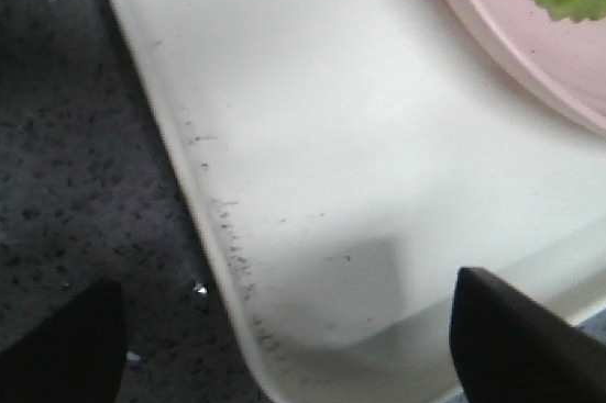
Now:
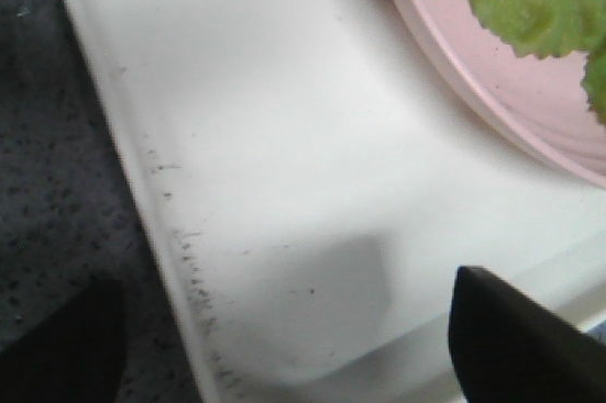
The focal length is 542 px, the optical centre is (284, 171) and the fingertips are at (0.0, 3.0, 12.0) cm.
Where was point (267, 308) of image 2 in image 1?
[304, 274]
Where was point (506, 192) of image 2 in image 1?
[539, 162]
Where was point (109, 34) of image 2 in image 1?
[144, 8]
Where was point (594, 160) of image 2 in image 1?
out of view
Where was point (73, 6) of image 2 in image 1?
out of view
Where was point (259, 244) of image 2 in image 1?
[294, 212]
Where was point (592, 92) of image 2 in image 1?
out of view
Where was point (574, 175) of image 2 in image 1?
out of view
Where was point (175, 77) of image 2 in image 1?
[210, 49]
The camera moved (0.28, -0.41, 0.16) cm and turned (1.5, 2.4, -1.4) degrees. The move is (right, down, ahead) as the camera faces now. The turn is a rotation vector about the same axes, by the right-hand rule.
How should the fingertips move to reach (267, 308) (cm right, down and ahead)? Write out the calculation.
Match in image 1: (304, 274)
Lens distortion: small
Without the rotation = (304, 274) rotated by (-1.5, -2.4, 1.4) degrees = (279, 289)
Disparity in y = 289 - 308 = -19 px
Pixels from centre = 289 - 171 = 118 px
Depth = (focal length × move down - pixels from centre × move ahead) / disparity = (542 × (-0.41) - 118 × 0.16) / (-19) = (-222.22 - 18.88) / (-19) = -241.1 / (-19) = 12.7 cm
Right of the camera = (x - centre x) × depth / focal length = (267 - 284) × 12.7 / 542 = -0.4 cm
Down from the camera = (y - centre y) × depth / focal length = (308 - 171) × 12.7 / 542 = 3.2 cm
Offset = (right, down, depth) - fingertips = (-0.4, 3.2, 12.7) - (0.0, 3.0, 12.0) = (-0.4, 0.2, 0.7) cm
If I closed now, would that point be between the fingertips? maybe
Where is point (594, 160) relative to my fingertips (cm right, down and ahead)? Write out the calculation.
Match in image 1: out of view, so can't triangulate
Depth ≈ 15.3 cm
Right of the camera = (x - centre x) × depth / focal length = (594 - 284) × 15.3 / 542 = 8.8 cm
Down from the camera = (y - centre y) × depth / focal length = (160 - 171) × 15.3 / 542 = -0.3 cm
Offset = (right, down, depth) - fingertips = (8.8, -0.3, 15.3) - (0.0, 3.0, 12.0) = (8.8, -3.3, 3.3) cm
If I closed now, would that point be between the fingertips? no
